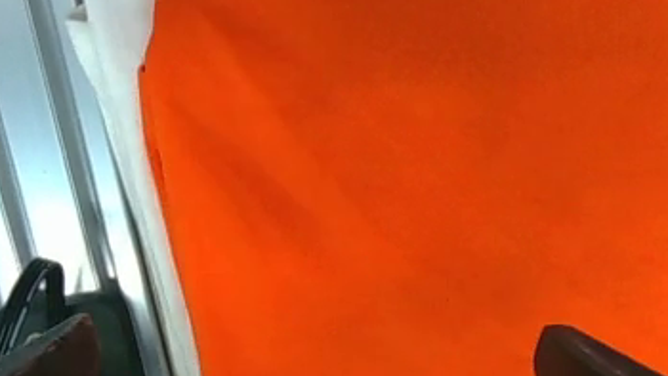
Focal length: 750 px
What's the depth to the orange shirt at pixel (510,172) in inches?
9.6 inches
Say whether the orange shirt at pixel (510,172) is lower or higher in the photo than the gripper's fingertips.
higher
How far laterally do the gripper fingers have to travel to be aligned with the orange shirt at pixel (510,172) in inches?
right by 2.3 inches
